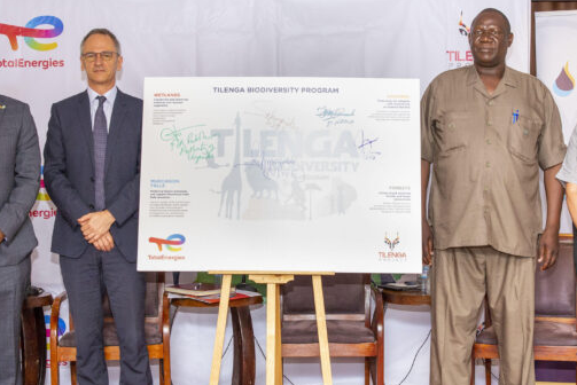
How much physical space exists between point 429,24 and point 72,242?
2418mm

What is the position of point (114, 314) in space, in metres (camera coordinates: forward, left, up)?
(3.98, 0.78, -0.55)

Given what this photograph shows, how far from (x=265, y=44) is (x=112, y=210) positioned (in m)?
1.68

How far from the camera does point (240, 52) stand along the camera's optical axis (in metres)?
5.17

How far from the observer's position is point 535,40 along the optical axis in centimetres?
529

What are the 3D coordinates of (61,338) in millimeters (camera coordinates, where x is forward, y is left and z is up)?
(4423, 1126, -725)

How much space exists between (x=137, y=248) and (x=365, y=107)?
1.18m

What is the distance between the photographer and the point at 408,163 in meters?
3.82

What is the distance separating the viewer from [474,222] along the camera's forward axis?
383 cm

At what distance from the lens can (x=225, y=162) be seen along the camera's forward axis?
12.6 ft

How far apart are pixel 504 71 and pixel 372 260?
1.04m

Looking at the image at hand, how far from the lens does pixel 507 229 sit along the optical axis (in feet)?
12.5

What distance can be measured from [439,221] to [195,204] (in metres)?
1.09

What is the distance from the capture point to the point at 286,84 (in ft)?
12.7

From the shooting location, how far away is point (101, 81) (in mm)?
3979

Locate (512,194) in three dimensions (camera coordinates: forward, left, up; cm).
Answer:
(382, -96, -1)

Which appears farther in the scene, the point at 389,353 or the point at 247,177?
the point at 389,353

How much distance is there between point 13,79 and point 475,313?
2.93m

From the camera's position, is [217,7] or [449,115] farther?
[217,7]

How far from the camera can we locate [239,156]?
151 inches
